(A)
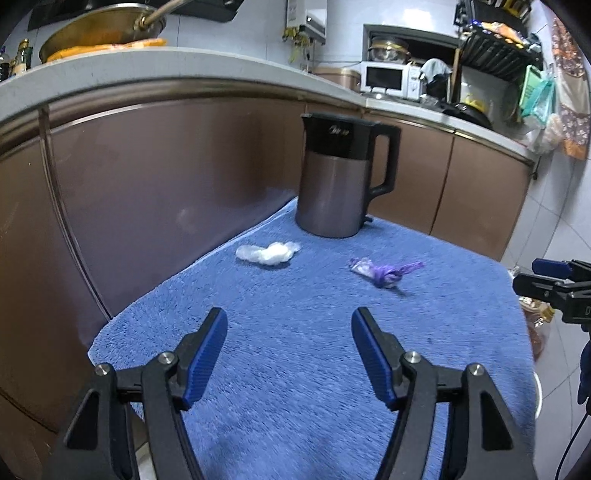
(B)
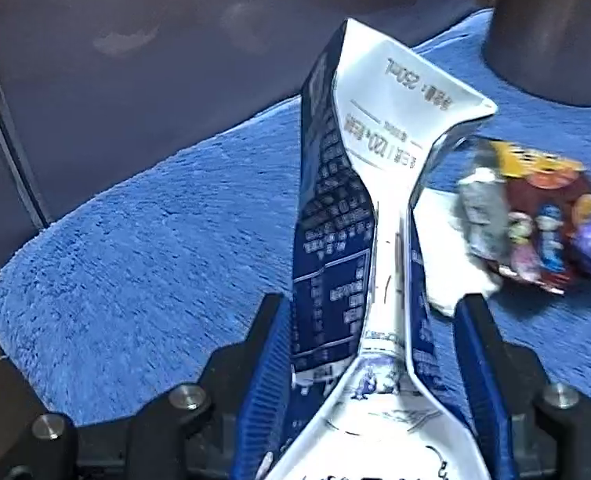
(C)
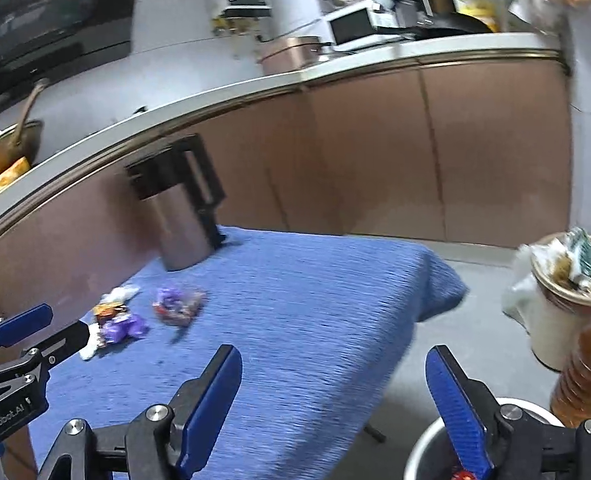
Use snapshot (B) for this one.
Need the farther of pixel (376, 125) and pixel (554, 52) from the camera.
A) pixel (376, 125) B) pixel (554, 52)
B

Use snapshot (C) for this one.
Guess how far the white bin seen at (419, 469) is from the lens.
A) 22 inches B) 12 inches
B

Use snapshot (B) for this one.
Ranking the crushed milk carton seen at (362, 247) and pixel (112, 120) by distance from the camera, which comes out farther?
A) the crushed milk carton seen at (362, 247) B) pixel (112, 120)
B

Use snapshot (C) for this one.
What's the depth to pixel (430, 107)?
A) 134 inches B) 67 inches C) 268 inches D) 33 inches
D

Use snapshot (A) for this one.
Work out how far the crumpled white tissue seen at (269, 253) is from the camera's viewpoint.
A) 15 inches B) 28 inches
A

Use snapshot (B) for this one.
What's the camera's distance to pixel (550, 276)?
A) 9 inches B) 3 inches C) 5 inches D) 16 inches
A

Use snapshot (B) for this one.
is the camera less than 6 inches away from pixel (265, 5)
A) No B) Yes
A

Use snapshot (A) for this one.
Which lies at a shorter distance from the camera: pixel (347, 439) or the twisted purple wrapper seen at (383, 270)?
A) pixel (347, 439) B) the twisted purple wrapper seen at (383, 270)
A

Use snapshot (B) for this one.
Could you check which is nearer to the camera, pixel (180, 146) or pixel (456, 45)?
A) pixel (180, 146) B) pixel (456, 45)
A

